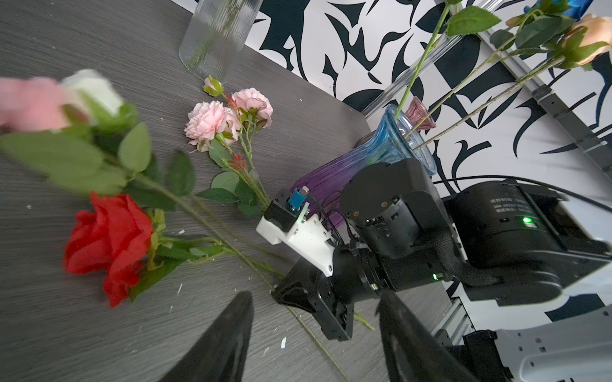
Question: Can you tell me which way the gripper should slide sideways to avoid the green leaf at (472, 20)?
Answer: left

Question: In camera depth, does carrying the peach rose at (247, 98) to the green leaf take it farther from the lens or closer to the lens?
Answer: closer

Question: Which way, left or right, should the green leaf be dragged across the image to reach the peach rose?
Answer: left

